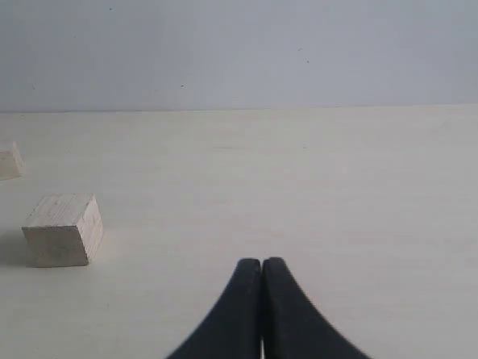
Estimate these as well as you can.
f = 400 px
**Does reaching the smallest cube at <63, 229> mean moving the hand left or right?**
Left

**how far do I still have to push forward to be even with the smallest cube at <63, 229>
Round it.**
Around 0.22 meters

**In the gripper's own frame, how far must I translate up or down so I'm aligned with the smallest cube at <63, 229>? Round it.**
Down by 0.09 meters

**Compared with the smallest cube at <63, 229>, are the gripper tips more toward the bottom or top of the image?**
Bottom

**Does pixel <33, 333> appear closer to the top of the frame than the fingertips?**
No

